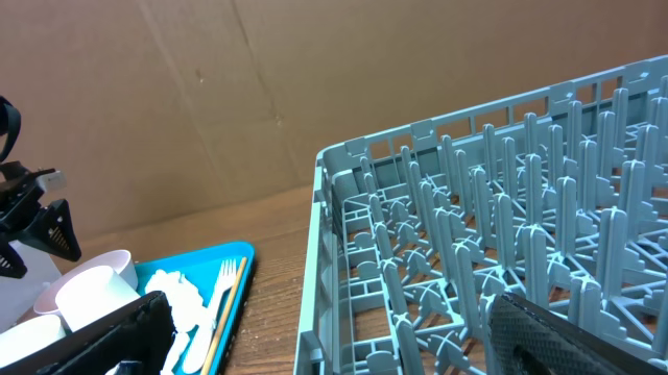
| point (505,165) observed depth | 388mm |
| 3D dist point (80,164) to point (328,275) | 634mm |
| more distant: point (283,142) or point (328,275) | point (283,142) |
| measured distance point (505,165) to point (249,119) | 414mm |
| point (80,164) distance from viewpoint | 660mm |
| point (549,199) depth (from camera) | 358mm |
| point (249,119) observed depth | 599mm |
